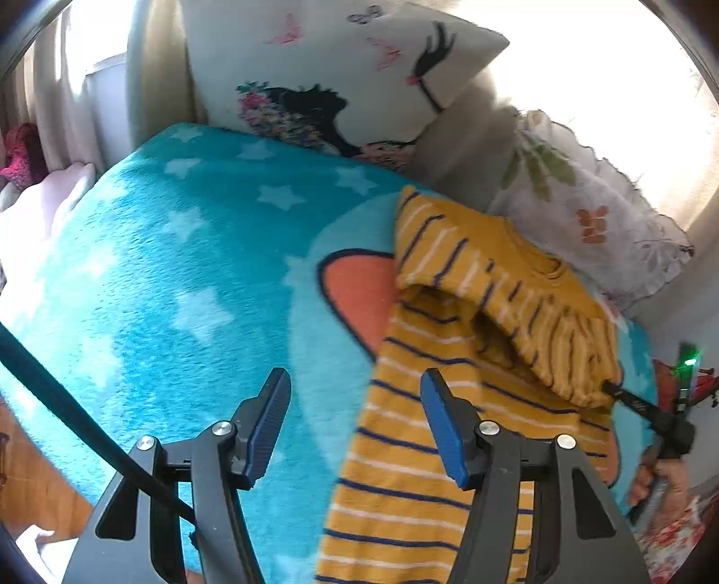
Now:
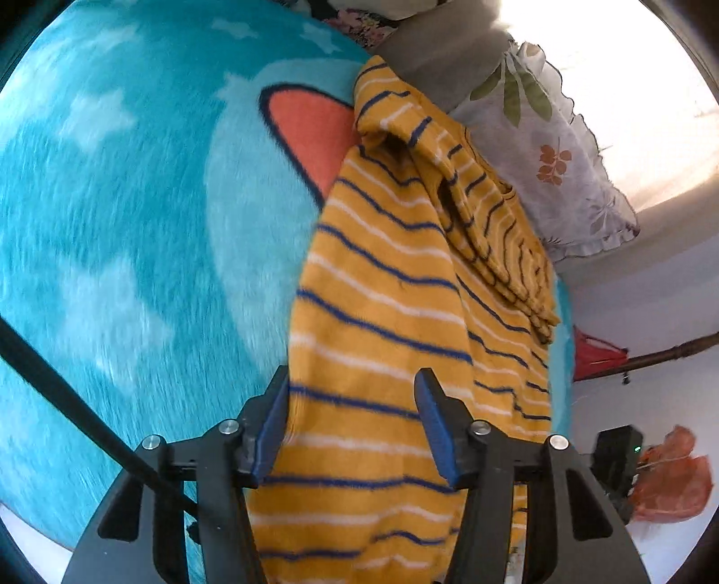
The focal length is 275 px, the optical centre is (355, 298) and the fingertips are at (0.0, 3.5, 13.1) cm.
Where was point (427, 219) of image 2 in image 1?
[458, 354]
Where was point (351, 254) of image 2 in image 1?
[395, 397]
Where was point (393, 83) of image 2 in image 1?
[427, 209]
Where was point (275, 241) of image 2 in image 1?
[341, 394]
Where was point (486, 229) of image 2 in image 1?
[530, 335]
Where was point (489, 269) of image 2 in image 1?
[531, 372]
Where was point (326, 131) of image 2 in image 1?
[373, 292]
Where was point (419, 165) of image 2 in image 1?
[455, 299]
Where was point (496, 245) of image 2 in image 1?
[541, 348]
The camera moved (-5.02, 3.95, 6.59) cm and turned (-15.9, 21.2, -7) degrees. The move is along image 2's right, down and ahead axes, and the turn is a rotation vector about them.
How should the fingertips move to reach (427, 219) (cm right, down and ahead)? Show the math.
In image 1: (458, 354)
Lens distortion: small
With the camera's turn undone = (458, 354) rotated by (15.9, -21.2, 7) degrees = (348, 280)
Disparity in x = 348 − 427 = -79 px
Pixels from centre = 348 − 355 = -7 px
Depth = (focal length × move right − pixels from centre × move ahead) / disparity = (275 × (-5.02) − (-7) × 6.59) / (-79) = (-1380.5 − (-46.13)) / (-79) = -1334.37 / (-79) = 16.9 cm
Right of the camera ≈ 4.6 cm
Down from the camera ≈ -5.1 cm
From the fingertips = (right, down, depth) − fingertips = (4.6, -5.1, 16.9) − (0.0, 3.5, 13.1) = (4.6, -8.6, 3.8) cm
Between the fingers? no
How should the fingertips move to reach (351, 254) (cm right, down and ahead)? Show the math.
In image 1: (395, 397)
Lens distortion: small
With the camera's turn undone = (395, 397) rotated by (15.9, -21.2, 7) degrees = (285, 315)
Disparity in x = 285 − 351 = -66 px
Pixels from centre = 285 − 355 = -70 px
Depth = (focal length × move right − pixels from centre × move ahead) / disparity = (275 × (-5.02) − (-70) × 6.59) / (-66) = (-1380.5 − (-461.3)) / (-66) = -919.2 / (-66) = 13.9 cm
Right of the camera = (x − centre x) × depth / focal length = (351 − 355) × 13.9 / 275 = -0.2 cm
Down from the camera = (y − centre y) × depth / focal length = (254 − 298) × 13.9 / 275 = -2.2 cm
From the fingertips = (right, down, depth) − fingertips = (-0.2, -2.2, 13.9) − (0.0, 3.5, 13.1) = (-0.2, -5.7, 0.8) cm
Between the fingers? no
